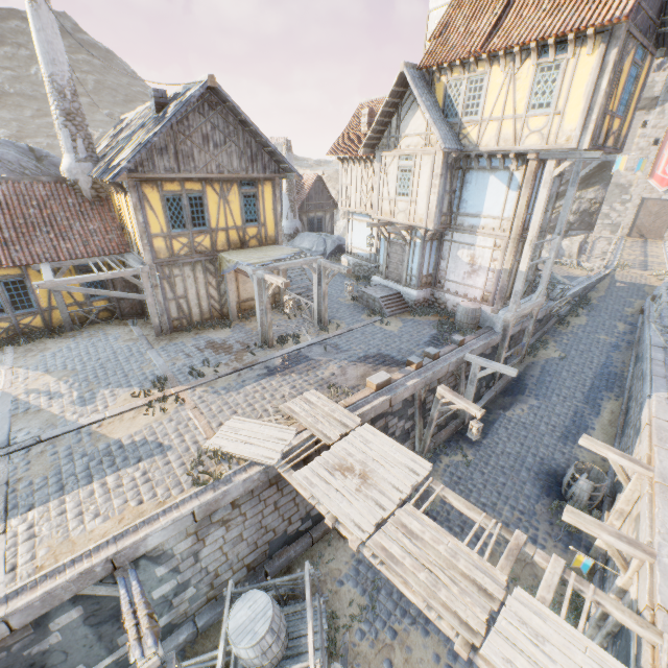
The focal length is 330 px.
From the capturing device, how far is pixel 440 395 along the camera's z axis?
10.7 metres

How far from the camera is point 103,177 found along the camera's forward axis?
10992mm

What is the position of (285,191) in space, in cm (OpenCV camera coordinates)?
(-381, -1117, 2619)

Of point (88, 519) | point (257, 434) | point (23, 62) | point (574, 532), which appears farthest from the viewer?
point (23, 62)

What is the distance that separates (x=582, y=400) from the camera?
14633mm

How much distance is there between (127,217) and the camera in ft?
42.3

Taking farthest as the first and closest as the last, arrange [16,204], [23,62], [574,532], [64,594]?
[23,62] → [16,204] → [574,532] → [64,594]

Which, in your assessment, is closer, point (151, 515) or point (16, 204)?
point (151, 515)

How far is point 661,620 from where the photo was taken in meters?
5.12

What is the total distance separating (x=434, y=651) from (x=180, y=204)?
15193 millimetres

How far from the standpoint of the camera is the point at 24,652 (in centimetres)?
560

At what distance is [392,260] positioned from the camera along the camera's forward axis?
17172mm

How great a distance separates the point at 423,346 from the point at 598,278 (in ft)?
56.0

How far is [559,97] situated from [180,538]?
16.0m

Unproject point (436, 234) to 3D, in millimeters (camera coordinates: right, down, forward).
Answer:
(4735, -4591, 15383)

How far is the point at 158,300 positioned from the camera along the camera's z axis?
1316 cm

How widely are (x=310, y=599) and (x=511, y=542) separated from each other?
401cm

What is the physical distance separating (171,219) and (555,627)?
14.8 m

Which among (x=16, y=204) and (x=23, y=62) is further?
(x=23, y=62)

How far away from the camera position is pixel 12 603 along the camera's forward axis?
17.4 ft

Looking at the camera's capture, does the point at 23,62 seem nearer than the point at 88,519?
No

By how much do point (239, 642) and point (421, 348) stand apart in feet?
33.2

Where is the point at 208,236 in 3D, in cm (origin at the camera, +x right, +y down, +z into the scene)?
(-510, -396, 1354)
